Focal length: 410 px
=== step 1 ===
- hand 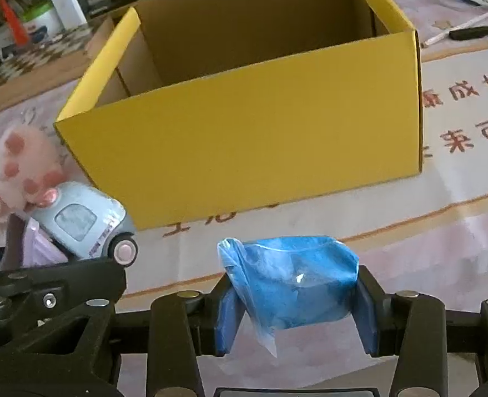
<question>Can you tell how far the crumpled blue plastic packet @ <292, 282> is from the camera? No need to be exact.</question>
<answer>122 millimeters</answer>
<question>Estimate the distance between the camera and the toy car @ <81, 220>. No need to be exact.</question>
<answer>157 millimeters</answer>
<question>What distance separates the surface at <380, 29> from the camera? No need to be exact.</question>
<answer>282 millimeters</answer>
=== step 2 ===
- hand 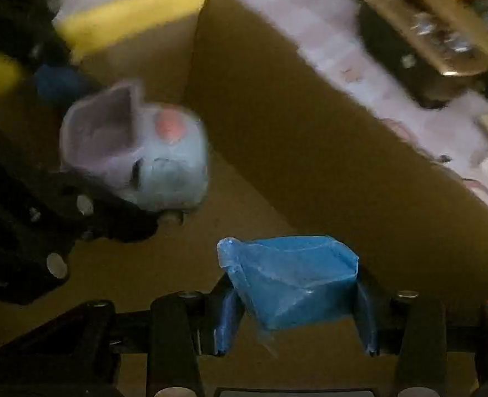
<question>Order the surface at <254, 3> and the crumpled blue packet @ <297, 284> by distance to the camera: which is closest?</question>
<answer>The crumpled blue packet @ <297, 284></answer>
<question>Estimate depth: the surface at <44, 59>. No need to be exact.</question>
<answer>134 millimeters</answer>
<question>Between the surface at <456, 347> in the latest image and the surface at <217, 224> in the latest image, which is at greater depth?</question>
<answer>The surface at <217, 224> in the latest image</answer>
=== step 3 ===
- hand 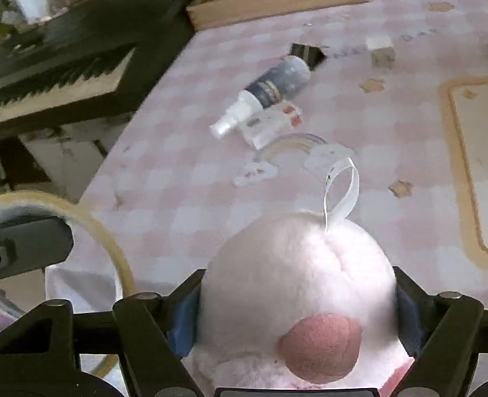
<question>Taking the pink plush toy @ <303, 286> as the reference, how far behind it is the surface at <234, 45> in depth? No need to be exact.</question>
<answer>461 millimeters</answer>
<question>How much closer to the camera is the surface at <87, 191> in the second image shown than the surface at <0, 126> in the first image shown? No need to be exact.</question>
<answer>485 millimeters</answer>
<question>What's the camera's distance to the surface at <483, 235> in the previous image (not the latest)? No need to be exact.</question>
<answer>160 millimeters</answer>
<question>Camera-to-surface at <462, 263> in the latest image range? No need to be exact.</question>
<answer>233 millimeters</answer>
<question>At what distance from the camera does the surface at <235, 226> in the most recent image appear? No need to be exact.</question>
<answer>325 millimeters</answer>
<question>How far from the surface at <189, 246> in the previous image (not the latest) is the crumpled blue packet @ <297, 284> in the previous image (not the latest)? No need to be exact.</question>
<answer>137 millimeters</answer>
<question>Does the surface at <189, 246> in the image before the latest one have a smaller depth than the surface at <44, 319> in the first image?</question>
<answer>No</answer>
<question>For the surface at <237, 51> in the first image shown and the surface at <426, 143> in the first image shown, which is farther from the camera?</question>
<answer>The surface at <237, 51> in the first image shown</answer>
